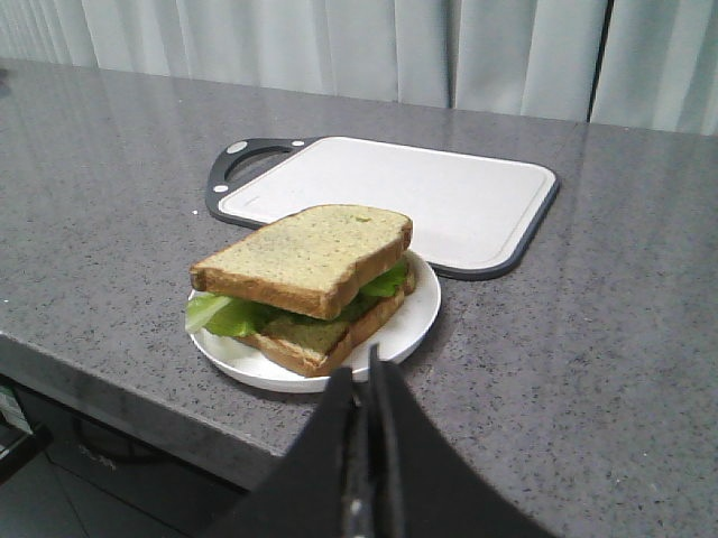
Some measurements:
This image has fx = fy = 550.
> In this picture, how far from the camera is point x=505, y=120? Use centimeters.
approx. 76.9 cm
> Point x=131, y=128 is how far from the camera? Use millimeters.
approx. 813 mm
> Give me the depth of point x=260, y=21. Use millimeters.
approx. 915 mm
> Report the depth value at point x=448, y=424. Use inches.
approx. 12.6 in
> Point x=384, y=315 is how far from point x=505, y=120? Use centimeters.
approx. 48.4 cm
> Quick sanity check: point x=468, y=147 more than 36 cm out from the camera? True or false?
true
